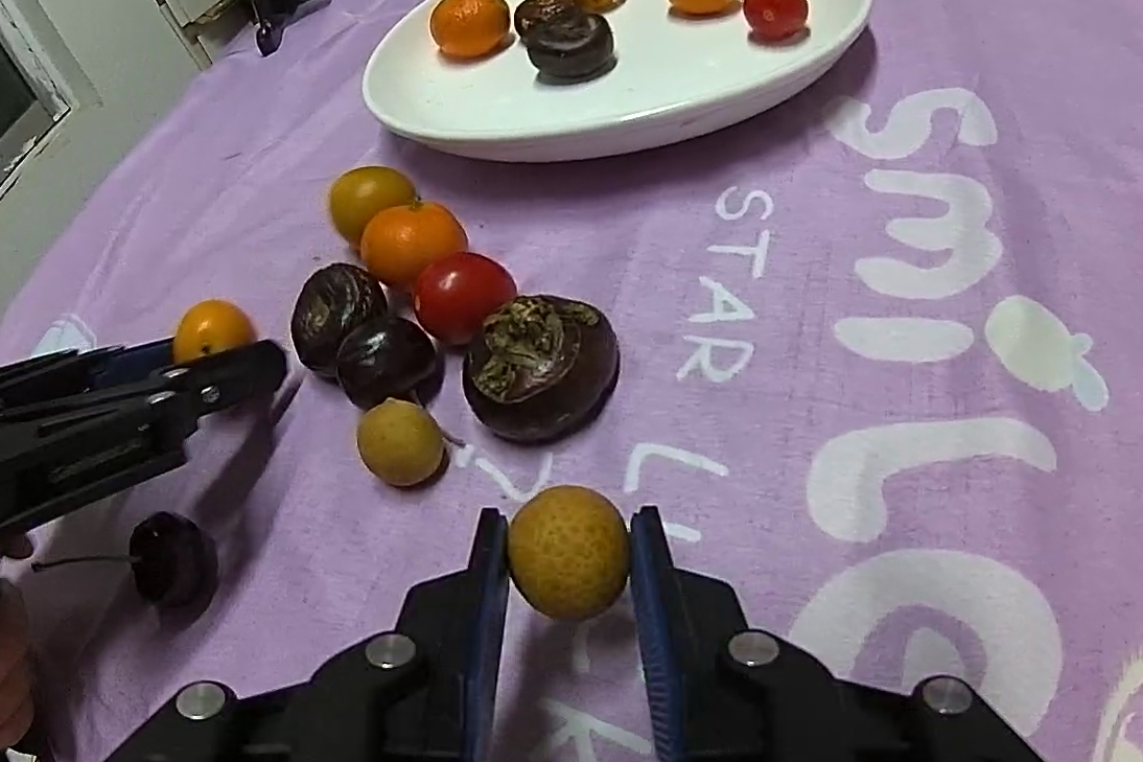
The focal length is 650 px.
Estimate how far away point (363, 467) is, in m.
0.189
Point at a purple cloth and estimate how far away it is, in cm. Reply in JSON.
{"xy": [1021, 355], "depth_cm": 14.5}
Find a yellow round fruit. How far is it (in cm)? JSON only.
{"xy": [568, 539], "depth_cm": 11.1}
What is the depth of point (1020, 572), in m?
0.114
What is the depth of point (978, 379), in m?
0.146
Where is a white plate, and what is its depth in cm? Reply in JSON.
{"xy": [684, 76], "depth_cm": 26.2}
